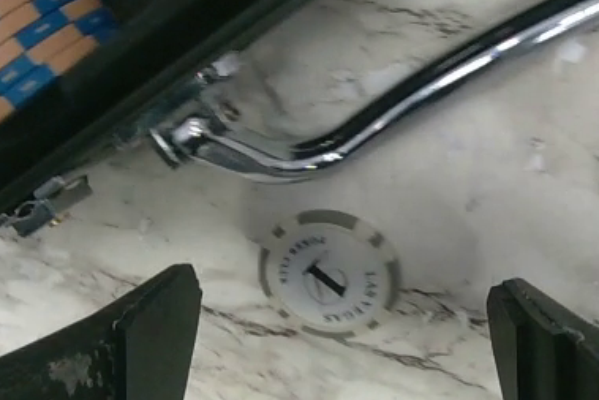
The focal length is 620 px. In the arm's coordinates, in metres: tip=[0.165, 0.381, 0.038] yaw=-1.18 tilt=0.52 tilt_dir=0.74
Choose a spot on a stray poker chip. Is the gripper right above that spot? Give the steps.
Stray poker chip: pixel (327, 266)
Where the gripper would land: (364, 257)
Offset right in the picture: about -0.011 m
Offset up in the picture: about -0.004 m
Picture right, in the arm's axes = (cos(yaw), sin(yaw)) = (cos(-1.18), sin(-1.18)) = (0.381, -0.925)
Picture up, in the arm's axes = (-sin(yaw), cos(yaw)) = (0.925, 0.381)
Move = offset right * picture right + offset up * picture up = -0.011 * (0.381, -0.925) + (-0.004) * (0.925, 0.381) = (-0.008, 0.009) m
Target = tip + move = (0.165, 0.381) + (-0.008, 0.009) = (0.157, 0.390) m
Distance to move = sqrt((-0.008)^2 + 0.009^2) = 0.012 m
Lined up (within 0.02 m)? 0.012 < 0.02, so yes
